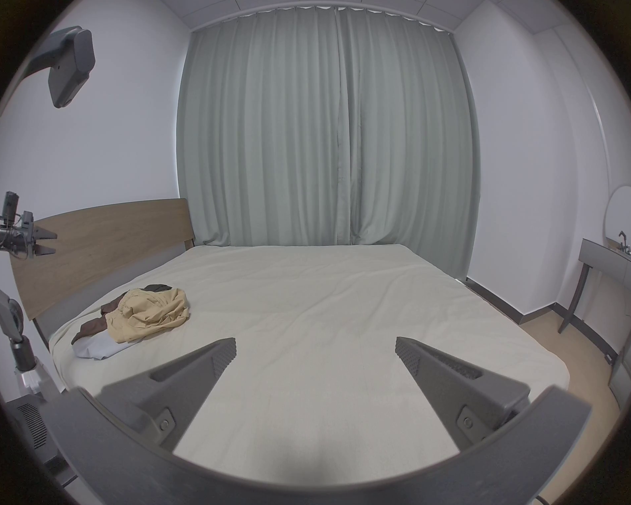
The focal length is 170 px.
How far is it from the spot at pixel (251, 218) over to the spot at pixel (241, 234)? In metres, please. A rough figure will do. Answer in JSON. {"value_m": 0.2}
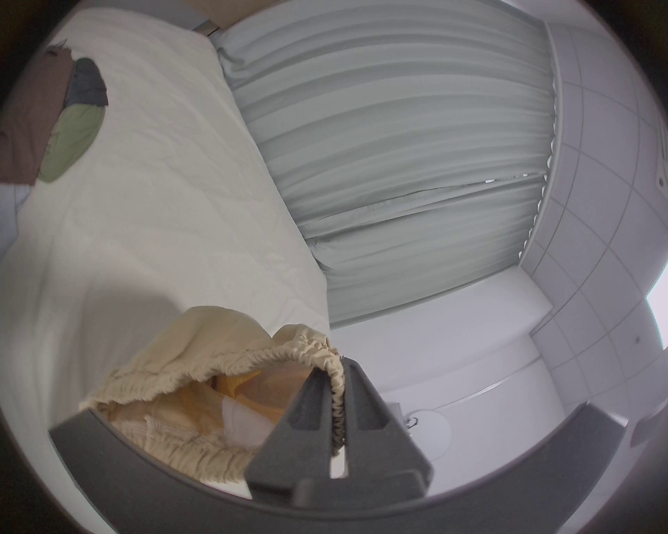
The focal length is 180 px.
How far is it from the spot at pixel (355, 178) over to the spot at pixel (471, 154)? In metres, please. A rough figure will do. Answer in JSON. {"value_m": 0.9}
